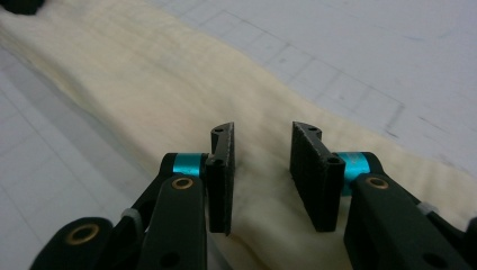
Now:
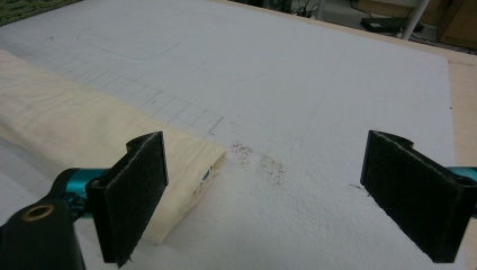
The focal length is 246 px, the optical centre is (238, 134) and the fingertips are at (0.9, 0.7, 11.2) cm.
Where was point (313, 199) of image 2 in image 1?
out of view
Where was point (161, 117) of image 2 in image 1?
[301, 89]
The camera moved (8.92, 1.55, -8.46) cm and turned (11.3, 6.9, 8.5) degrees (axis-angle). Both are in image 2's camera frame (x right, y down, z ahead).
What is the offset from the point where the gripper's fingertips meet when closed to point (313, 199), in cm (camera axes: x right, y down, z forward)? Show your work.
Same point in image 1: out of view, so can't triangulate
Estimated depth: about 17.6 cm
Right of the camera = (x - centre x) * depth / focal length = (313 - 238) * 17.6 / 246 = 5.4 cm
Down from the camera = (y - centre y) * depth / focal length = (199 - 134) * 17.6 / 246 = 4.7 cm
From the fingertips = (right, down, depth) - fingertips = (5.4, 4.7, 17.6) - (0.9, 0.7, 11.2) = (4.5, 4.0, 6.4) cm
Between the fingers? no
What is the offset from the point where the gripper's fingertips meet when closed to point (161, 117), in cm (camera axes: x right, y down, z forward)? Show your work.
Same point in image 1: (301, 89)
Lens distortion: small
Corrected for the turn = (301, 89) rotated by (-11.3, -6.9, -8.5) degrees = (266, 132)
Shift in x = 266 - 161 = 105 px
Pixels from centre = 266 - 238 = 28 px
Depth = (focal length * move right - pixels from centre * move ahead) / shift = (246 * 8.92 - 28 * (-8.46)) / 105 = (2194.32 - (-236.88)) / 105 = 2431.2 / 105 = 23.2 cm
Right of the camera = (x - centre x) * depth / focal length = (161 - 238) * 23.2 / 246 = -7.3 cm
Down from the camera = (y - centre y) * depth / focal length = (117 - 134) * 23.2 / 246 = -1.6 cm
From the fingertips = (right, down, depth) - fingertips = (-7.3, -1.6, 23.2) - (0.9, 0.7, 11.2) = (-8.2, -2.3, 12.0) cm
Between the fingers? no
